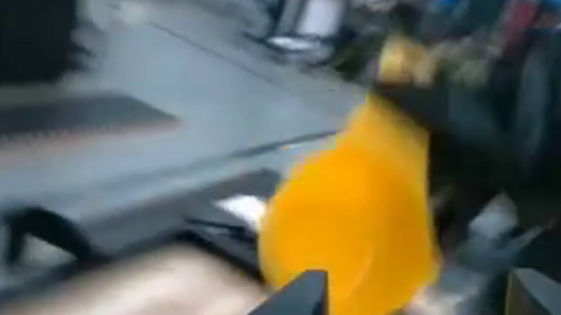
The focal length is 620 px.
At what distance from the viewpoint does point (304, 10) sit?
18.681ft

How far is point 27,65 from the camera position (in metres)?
3.505

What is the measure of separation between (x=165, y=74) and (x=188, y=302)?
4153mm

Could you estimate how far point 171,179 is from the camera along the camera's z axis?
304.8 centimetres

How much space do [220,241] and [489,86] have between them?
48.3 cm

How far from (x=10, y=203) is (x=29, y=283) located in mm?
2013

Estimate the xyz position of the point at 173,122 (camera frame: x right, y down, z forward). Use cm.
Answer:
(-61.9, -20.4, 380.7)

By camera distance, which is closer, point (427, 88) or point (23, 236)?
point (427, 88)

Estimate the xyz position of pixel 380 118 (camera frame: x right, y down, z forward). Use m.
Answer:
(0.045, -0.017, 0.273)

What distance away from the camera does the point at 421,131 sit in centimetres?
26.6

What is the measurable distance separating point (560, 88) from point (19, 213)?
0.509 m

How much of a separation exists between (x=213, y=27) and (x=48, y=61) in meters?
2.580

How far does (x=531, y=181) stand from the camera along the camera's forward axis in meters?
0.264

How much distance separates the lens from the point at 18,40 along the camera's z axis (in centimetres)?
340.3

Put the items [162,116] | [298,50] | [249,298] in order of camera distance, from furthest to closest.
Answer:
[298,50], [162,116], [249,298]

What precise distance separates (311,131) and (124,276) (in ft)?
12.566

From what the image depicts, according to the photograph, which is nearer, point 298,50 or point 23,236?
point 23,236

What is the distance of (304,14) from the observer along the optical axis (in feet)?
18.691

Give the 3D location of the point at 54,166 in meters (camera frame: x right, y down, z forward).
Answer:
(-0.965, 0.042, 2.824)

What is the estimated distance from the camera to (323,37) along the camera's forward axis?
225.12 inches

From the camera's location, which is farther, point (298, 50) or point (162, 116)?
point (298, 50)

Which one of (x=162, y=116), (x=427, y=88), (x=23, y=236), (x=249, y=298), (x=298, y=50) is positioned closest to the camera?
(x=427, y=88)

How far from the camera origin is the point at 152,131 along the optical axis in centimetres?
353.7
